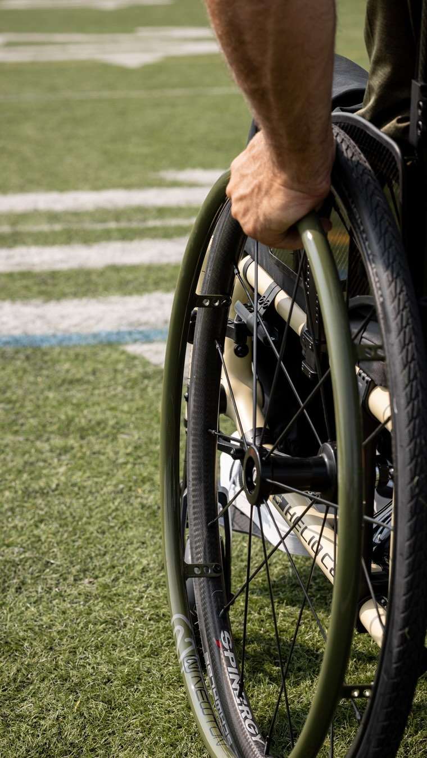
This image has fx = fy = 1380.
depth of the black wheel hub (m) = 1.25
